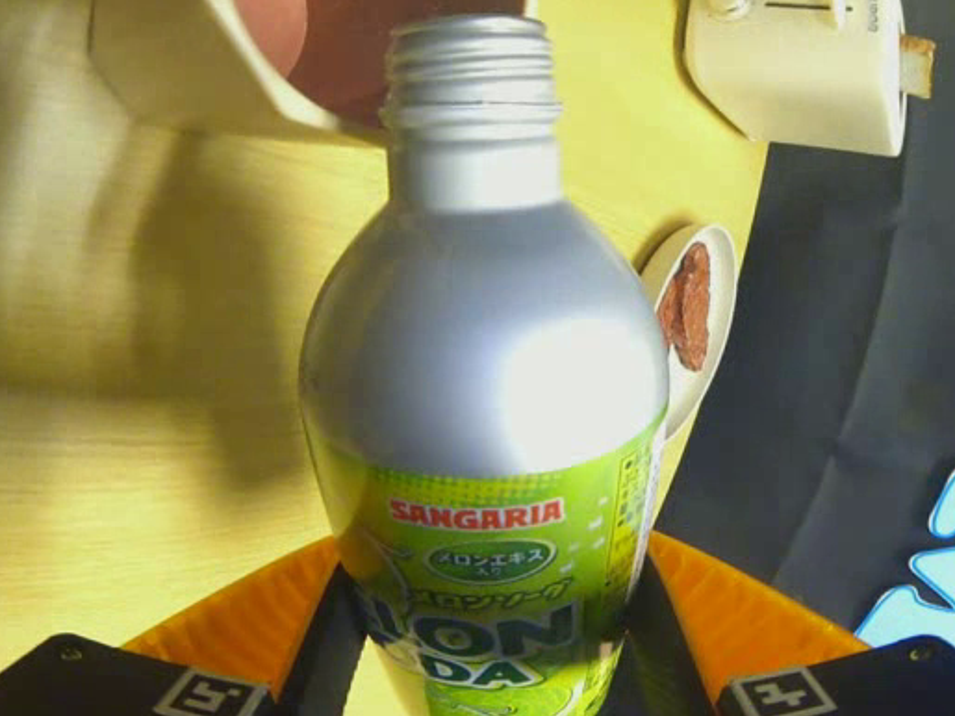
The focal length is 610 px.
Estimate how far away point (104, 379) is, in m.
0.21
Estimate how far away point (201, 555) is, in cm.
25.6
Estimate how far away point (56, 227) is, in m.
0.19
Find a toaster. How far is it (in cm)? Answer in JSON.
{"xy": [802, 52], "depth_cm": 37.9}
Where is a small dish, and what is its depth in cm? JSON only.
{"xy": [692, 308], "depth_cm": 51.1}
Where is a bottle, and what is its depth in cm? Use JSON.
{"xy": [483, 386], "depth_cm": 8.1}
